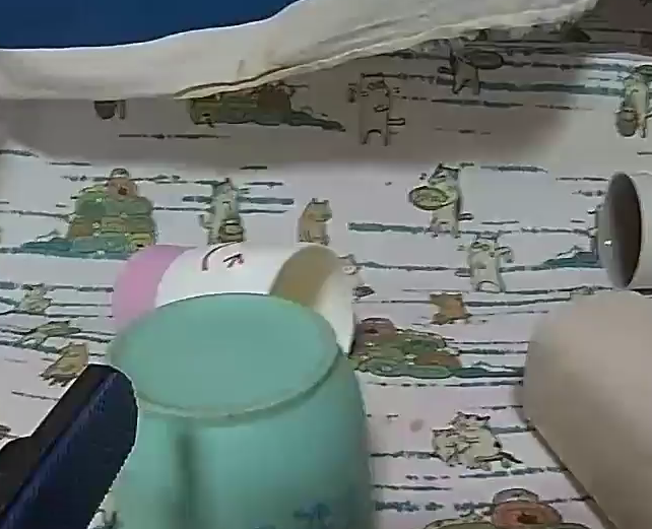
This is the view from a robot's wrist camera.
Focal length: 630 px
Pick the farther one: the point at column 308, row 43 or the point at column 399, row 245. I think the point at column 399, row 245.
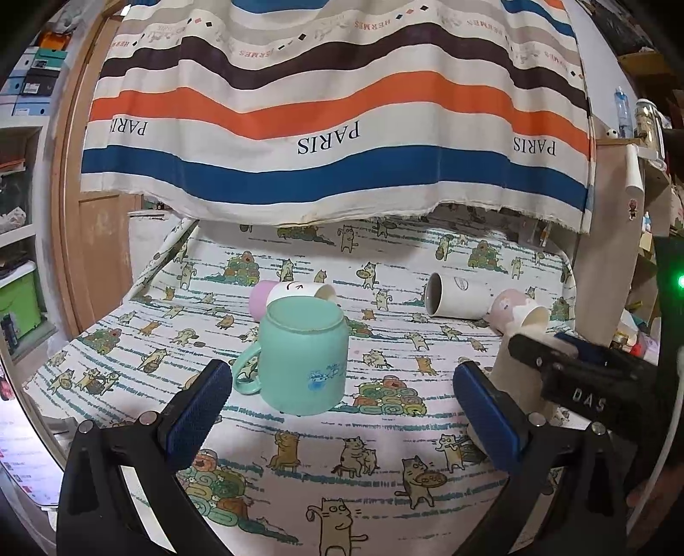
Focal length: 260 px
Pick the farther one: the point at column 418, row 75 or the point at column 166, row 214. I think the point at column 166, row 214.
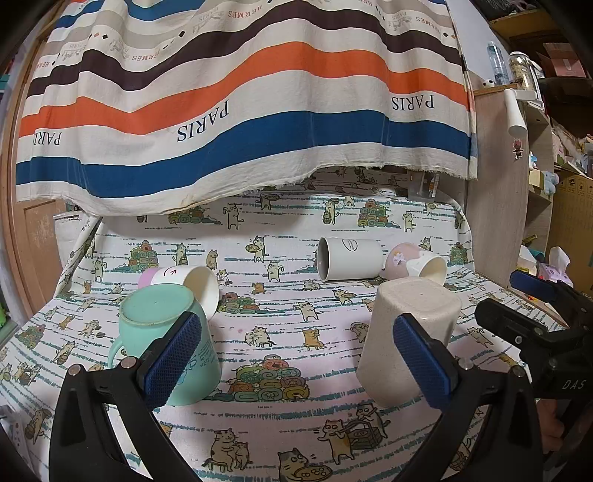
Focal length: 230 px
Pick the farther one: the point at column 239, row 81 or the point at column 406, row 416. I think the point at column 239, row 81.
